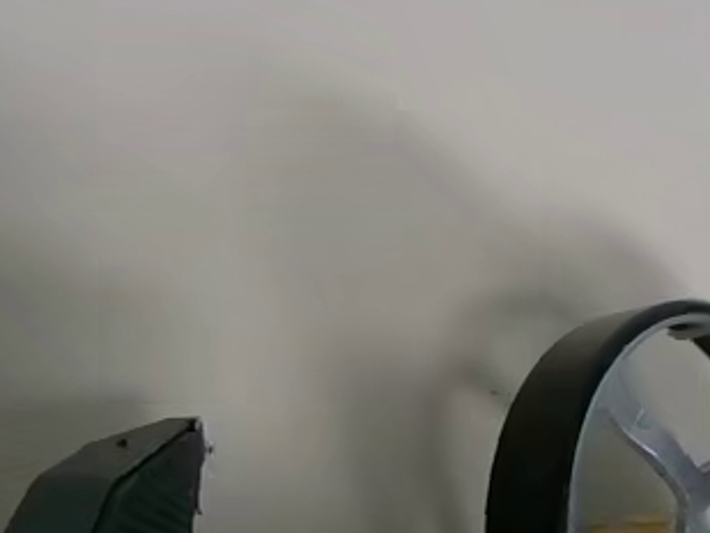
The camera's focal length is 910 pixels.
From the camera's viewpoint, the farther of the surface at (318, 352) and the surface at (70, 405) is the surface at (318, 352).
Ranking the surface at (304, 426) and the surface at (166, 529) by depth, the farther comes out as the surface at (304, 426).
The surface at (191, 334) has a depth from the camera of 0.118 metres.
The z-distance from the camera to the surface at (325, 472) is 0.121 metres.
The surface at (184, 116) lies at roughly 0.137 metres from the camera.
